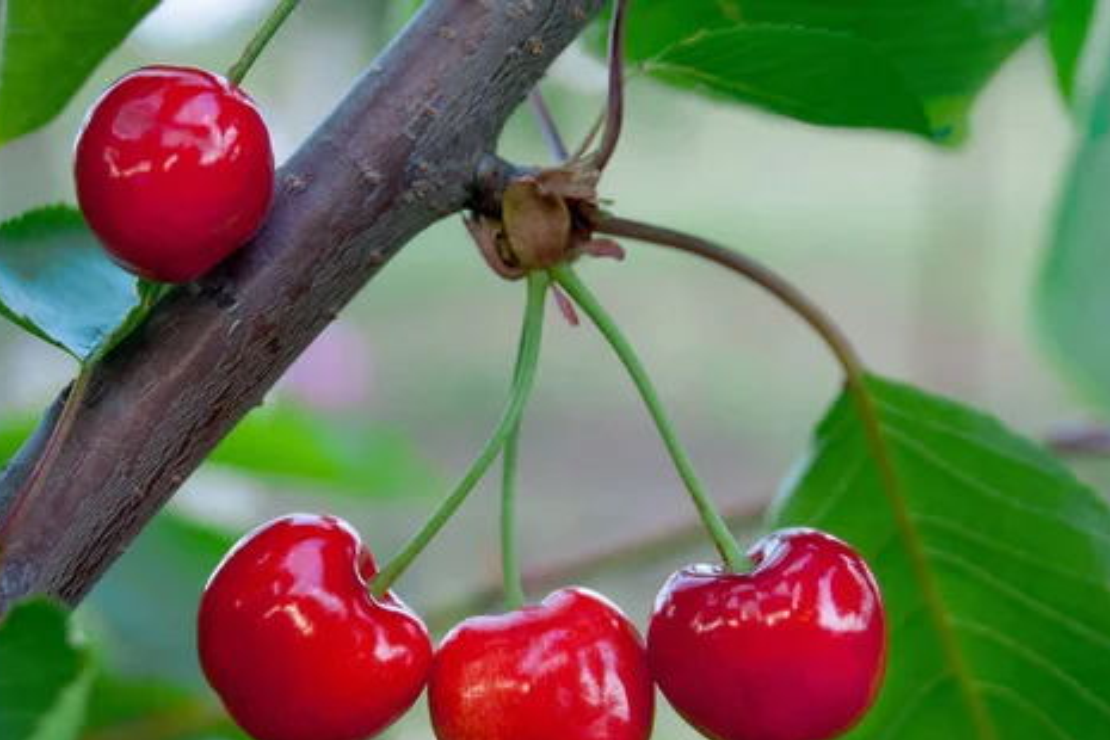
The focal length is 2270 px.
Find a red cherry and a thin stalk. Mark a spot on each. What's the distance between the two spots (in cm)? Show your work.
Red cherry: at (772, 645), depth ≈ 20.9 cm
Thin stalk: at (512, 478), depth ≈ 22.6 cm
Offset across the image ≈ 2.8 cm
Depth offset = 22.6 − 20.9 = 1.7 cm
Distance = √(offset across the image² + depth offset²) = √(2.8² + 1.7²) = 3.3 cm
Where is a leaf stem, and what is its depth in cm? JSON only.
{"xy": [886, 476], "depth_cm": 26.6}
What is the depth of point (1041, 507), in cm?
25.9
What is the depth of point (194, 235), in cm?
20.2
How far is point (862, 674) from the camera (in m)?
0.211
